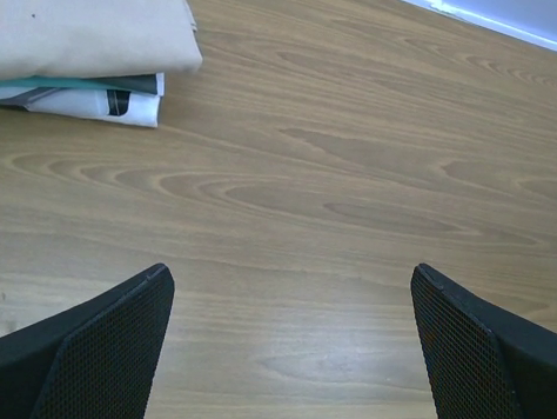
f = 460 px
<question>Which is closer: the tan t-shirt at [47, 0], point [91, 214]?</question>
<answer>the tan t-shirt at [47, 0]</answer>
<question>Does the gap between the lens and point [537, 291] exceed 27 centimetres? Return a boolean.</question>
<answer>true</answer>
<question>What distance is point [378, 224] from the camera at, in cm? No need to be exact. Say it as you would aloud.</question>
<answer>forty-five centimetres</answer>
<question>What's the range from the camera to point [71, 112], in cm? No need to be exact. Say it as you would aloud.</question>
<answer>thirty-nine centimetres</answer>
<question>How much distance separates the camera from point [356, 305], in cm? No need to be exact. Say it as you would aloud.</question>
<answer>forty-two centimetres</answer>
